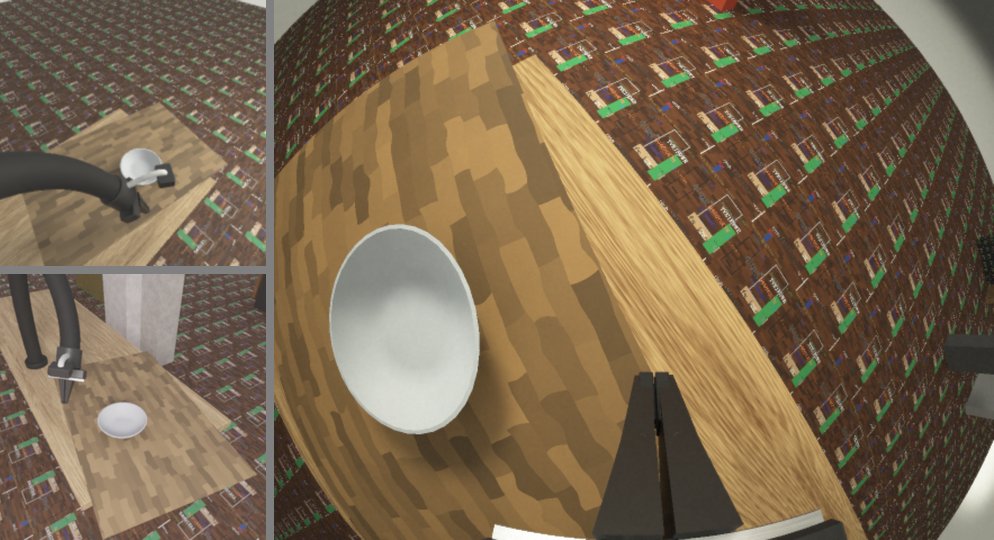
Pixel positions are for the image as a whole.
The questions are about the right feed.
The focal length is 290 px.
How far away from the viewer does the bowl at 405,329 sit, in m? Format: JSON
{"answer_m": 0.178}
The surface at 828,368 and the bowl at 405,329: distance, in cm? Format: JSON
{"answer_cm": 118.1}
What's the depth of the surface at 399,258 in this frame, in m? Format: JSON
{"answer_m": 0.175}
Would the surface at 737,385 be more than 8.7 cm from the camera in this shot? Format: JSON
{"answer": true}
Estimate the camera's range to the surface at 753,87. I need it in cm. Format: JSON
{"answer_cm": 98.2}
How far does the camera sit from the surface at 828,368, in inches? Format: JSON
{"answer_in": 34.7}
